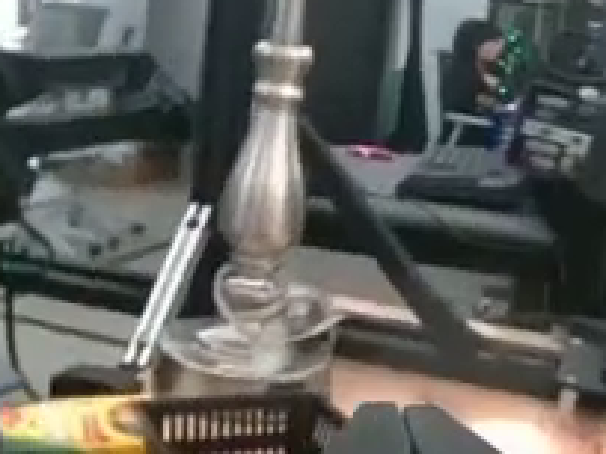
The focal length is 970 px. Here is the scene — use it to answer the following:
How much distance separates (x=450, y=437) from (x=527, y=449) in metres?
0.568

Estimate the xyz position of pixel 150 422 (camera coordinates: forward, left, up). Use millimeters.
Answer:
(545, 86, -112)

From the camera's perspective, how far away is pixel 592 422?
0.691 metres

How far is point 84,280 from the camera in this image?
911 mm

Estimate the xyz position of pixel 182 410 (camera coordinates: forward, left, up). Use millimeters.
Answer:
(558, 70, -108)

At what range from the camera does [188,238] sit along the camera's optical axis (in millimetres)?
758

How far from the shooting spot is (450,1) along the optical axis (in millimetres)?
3689

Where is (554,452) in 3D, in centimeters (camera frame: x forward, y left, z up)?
(63.0, -16.7, -15.0)

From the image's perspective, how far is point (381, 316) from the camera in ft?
2.847

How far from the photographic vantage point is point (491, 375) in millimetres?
757

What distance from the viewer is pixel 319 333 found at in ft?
2.329

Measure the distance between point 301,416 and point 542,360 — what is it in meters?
0.264

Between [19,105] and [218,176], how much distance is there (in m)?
0.245

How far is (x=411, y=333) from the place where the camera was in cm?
83.3

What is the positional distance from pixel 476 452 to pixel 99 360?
818 millimetres

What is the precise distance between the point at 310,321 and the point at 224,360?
0.082 meters

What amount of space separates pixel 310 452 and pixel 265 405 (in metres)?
0.044

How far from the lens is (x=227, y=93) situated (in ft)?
2.440
